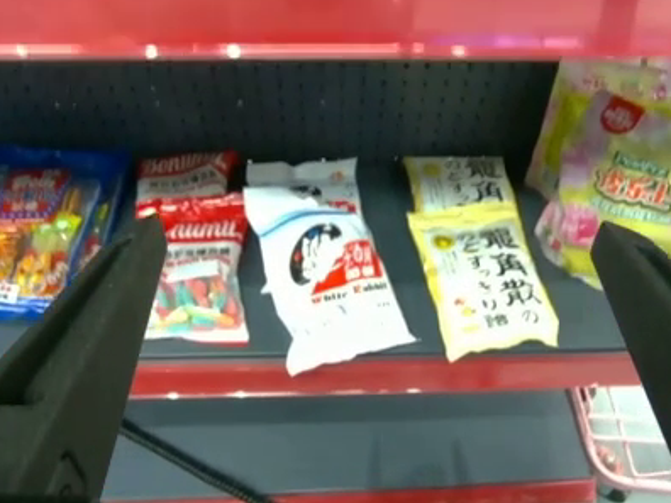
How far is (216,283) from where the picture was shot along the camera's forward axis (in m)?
0.594

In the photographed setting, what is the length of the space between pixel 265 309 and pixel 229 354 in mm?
63

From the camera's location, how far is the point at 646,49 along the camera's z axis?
0.263 metres

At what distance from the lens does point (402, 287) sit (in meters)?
0.619

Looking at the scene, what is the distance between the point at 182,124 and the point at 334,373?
14.04 inches

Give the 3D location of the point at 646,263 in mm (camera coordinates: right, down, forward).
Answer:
(63, 2, 111)

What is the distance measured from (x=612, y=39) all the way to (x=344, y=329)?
0.361 m

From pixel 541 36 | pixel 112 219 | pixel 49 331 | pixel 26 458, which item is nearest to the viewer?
pixel 26 458

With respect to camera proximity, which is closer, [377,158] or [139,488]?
[377,158]

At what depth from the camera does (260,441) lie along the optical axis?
87.6cm

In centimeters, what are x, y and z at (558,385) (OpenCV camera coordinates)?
(24.2, 14.6, 59.8)

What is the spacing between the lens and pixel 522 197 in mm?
704

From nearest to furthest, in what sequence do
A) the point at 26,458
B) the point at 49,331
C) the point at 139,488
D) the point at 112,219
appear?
the point at 26,458, the point at 49,331, the point at 112,219, the point at 139,488

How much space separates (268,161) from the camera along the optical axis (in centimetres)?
73.3

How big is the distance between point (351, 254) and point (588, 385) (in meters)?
0.298

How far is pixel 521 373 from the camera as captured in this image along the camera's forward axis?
0.583m

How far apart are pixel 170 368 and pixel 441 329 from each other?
280 millimetres

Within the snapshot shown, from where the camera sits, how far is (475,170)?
70.9 centimetres

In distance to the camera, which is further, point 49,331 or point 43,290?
point 43,290

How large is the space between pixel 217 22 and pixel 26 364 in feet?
0.682

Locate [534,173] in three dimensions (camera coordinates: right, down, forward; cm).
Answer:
(25.4, -9.9, 70.8)

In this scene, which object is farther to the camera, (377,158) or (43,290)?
(377,158)

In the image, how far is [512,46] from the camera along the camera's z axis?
0.858 ft
